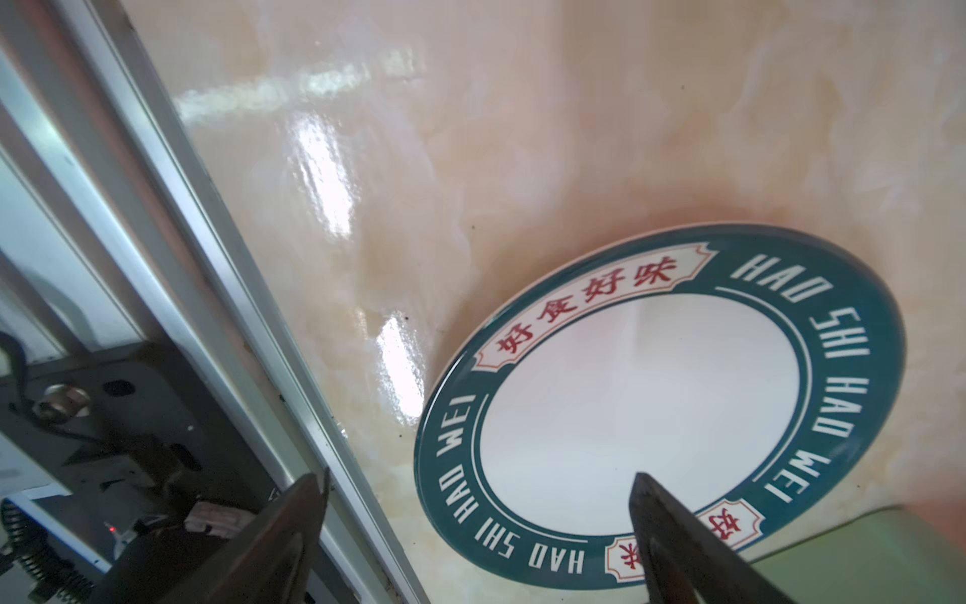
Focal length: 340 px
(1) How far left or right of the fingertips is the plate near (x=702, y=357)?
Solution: Right 0.08 m.
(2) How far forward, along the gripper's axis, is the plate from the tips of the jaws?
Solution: 0.04 m.
